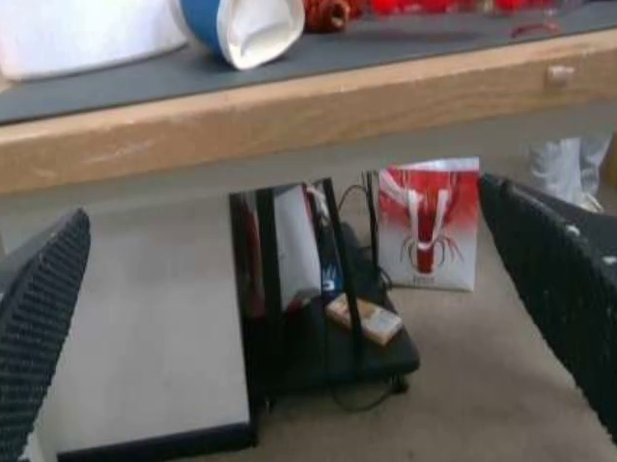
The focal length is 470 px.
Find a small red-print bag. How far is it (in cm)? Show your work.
Pixel: (430, 224)
Endpoints: (378, 222), (478, 224)
Size in the image = sqrt((478 - 378)**2 + (224 - 222)**2) = 100 px
Physical size ~ 28.7 cm
Depth = focal length * physical size / size in the image = 470 * 28.7 / 100 = 134.9 cm
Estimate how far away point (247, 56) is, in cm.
29.8
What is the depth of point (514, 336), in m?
1.24
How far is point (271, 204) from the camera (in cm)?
106.5
